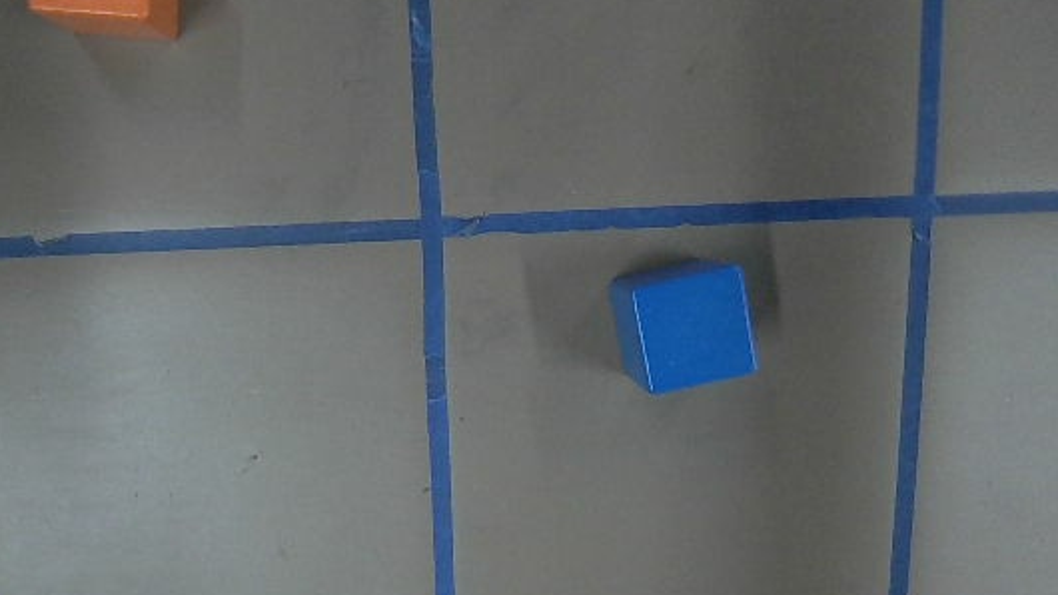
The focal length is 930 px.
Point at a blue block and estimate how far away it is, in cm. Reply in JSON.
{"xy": [685, 330], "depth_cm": 40.8}
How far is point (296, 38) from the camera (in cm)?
43.0
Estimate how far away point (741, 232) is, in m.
0.450
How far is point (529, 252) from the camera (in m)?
0.451
